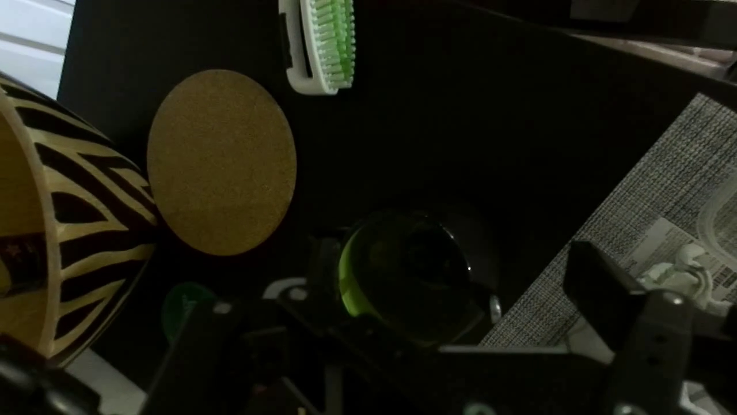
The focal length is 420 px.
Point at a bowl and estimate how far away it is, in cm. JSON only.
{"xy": [95, 213], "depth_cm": 33.7}
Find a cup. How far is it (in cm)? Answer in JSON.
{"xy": [356, 282], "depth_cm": 28.6}
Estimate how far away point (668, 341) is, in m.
0.090
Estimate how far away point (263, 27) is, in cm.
39.5
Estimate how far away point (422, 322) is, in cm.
28.6
